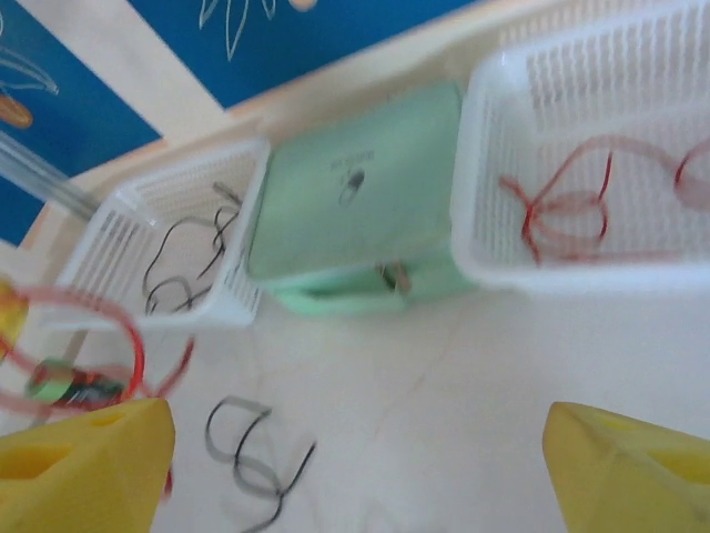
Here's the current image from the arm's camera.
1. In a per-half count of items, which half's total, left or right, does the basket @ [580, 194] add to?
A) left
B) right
B
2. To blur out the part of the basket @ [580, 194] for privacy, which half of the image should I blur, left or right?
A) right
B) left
A
